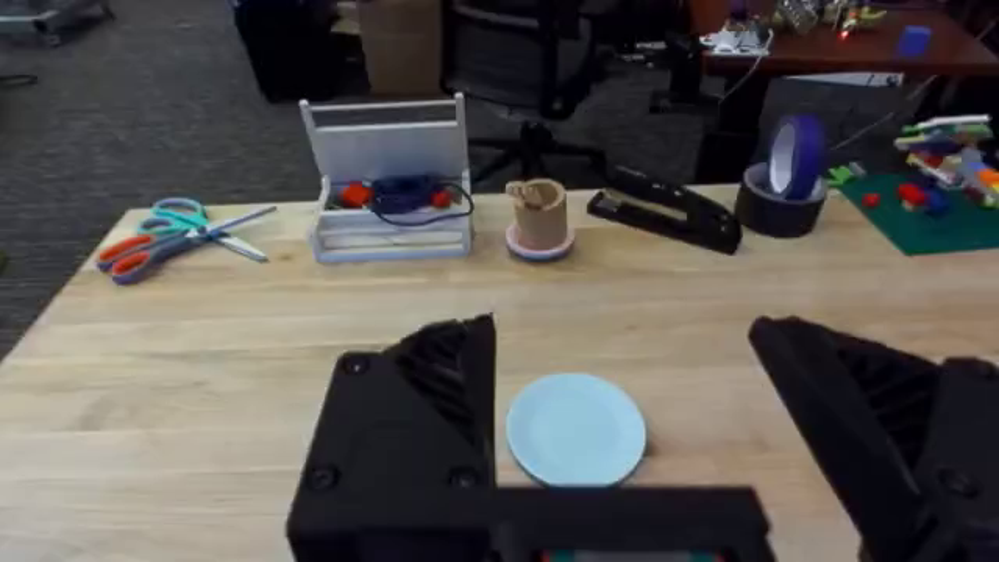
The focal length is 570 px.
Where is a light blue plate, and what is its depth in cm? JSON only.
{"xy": [573, 416], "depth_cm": 48.9}
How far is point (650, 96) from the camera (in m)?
3.08
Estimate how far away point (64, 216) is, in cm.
244.9
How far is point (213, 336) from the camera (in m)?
0.58
